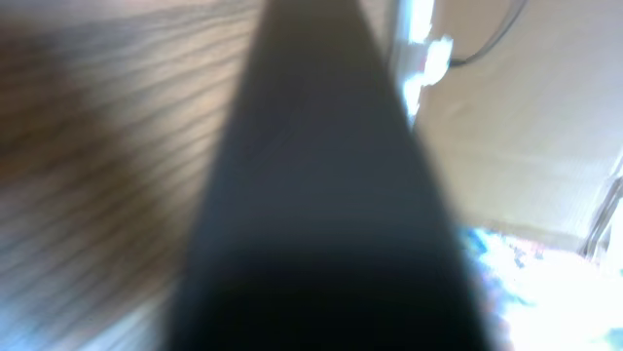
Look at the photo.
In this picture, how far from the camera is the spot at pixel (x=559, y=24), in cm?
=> 63.5 cm
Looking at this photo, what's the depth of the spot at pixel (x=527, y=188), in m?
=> 0.783 m
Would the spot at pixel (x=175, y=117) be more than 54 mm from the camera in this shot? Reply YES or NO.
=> YES
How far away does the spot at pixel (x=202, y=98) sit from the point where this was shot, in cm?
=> 13.5 cm
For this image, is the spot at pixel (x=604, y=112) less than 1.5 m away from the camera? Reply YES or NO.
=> YES
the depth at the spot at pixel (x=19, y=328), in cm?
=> 9.1 cm
